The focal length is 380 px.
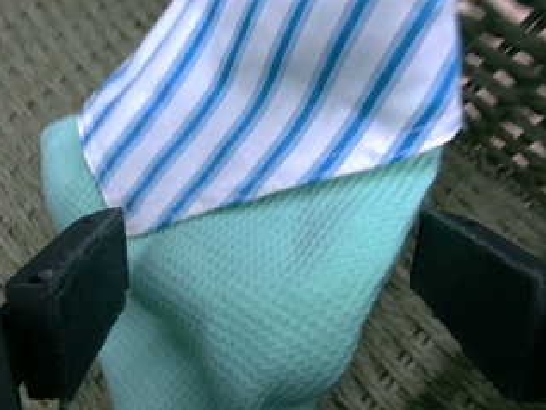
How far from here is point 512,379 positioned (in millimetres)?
71

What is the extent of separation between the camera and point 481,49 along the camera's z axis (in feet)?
0.446

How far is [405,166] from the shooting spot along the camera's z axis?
0.350ft

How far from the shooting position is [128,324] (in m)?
0.120

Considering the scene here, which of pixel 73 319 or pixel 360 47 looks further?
pixel 360 47

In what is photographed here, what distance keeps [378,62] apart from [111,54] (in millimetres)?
149

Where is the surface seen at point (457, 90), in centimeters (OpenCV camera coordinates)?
(4.6, -2.9, 9.8)

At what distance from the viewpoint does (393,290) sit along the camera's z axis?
0.161 m

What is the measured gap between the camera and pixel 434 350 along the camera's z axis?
0.156 m

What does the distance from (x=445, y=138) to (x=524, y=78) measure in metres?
0.058

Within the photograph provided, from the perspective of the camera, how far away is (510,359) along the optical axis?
7.2 centimetres

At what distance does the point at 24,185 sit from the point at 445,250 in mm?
176

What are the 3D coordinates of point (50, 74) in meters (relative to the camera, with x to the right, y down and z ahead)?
(-0.116, -0.068, 0.184)

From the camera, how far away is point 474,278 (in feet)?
0.264

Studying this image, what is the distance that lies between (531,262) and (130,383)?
123 millimetres

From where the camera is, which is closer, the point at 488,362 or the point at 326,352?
the point at 488,362

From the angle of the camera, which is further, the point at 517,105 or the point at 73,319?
the point at 517,105
